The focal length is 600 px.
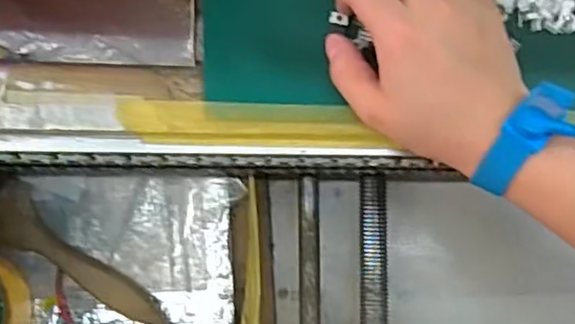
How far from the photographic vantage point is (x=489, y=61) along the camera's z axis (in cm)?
30.3

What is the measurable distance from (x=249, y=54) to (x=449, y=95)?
0.118 metres

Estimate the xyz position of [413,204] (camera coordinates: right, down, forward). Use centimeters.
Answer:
(9.7, 3.3, 45.4)

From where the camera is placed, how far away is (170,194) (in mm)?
430

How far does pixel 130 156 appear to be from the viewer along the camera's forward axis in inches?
14.07

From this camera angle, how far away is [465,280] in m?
0.453

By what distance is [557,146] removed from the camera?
0.288 metres

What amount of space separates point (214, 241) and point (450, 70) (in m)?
0.210

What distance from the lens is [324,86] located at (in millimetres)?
351

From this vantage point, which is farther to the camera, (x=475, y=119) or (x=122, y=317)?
(x=122, y=317)

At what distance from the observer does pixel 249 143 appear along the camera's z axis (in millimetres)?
352

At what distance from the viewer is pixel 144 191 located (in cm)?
42.9

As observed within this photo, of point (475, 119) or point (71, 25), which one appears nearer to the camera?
point (475, 119)

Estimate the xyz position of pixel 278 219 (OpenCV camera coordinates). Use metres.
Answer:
(-0.004, 0.044, 0.451)

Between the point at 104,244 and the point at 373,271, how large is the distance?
182 mm

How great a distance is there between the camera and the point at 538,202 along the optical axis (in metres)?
0.296

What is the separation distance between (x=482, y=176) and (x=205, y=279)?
0.210 metres

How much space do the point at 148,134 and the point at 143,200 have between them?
0.094 m

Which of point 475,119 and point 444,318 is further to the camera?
point 444,318

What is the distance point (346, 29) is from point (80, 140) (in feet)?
0.517

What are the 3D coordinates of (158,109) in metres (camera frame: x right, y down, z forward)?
(-0.066, -0.026, 0.342)
